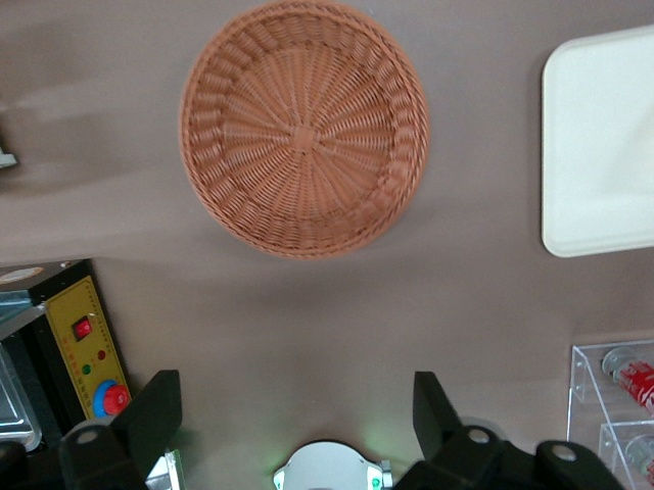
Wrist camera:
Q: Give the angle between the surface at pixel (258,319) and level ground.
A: 0°
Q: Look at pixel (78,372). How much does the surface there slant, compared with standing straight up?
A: 1°
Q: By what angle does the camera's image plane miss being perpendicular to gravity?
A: 18°
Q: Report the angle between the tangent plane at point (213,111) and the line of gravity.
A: 35°
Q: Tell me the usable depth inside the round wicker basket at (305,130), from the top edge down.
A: 4.6 cm
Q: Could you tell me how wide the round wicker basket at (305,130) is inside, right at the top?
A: 27.4 cm
